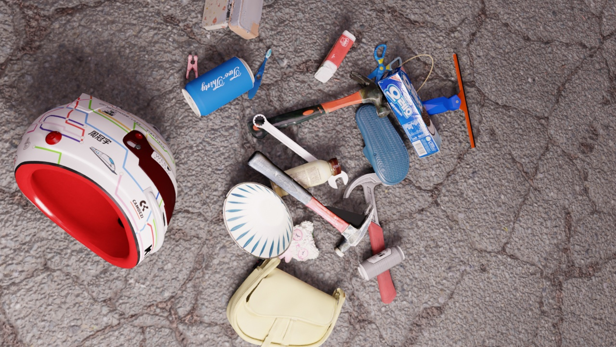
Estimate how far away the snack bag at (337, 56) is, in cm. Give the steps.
Edge pixels: (350, 33), (319, 81)
Actual size parallel to the image plane ≈ 13.7 cm
Apparent size = sqrt((350 - 319)^2 + (81 - 33)^2) = 57 px
Focal length ≈ 440 px
Distance = focal length * actual size / apparent size = 440 * 13.7 / 57 = 105.8 cm
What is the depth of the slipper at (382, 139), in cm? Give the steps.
Edge pixels: (359, 107), (402, 179)
Actual size parallel to the image plane ≈ 20.8 cm
Apparent size = sqrt((402 - 359)^2 + (179 - 107)^2) = 84 px
Distance = focal length * actual size / apparent size = 440 * 20.8 / 84 = 109.0 cm
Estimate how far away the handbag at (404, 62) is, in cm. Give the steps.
Edge pixels: (394, 58), (427, 80)
Actual size parallel to the image plane ≈ 10.1 cm
Apparent size = sqrt((427 - 394)^2 + (80 - 58)^2) = 40 px
Distance = focal length * actual size / apparent size = 440 * 10.1 / 40 = 111.1 cm
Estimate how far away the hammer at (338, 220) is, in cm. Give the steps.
Edge pixels: (256, 151), (352, 246)
Actual size parallel to the image plane ≈ 30.0 cm
Apparent size = sqrt((352 - 256)^2 + (246 - 151)^2) = 135 px
Distance = focal length * actual size / apparent size = 440 * 30.0 / 135 = 97.8 cm
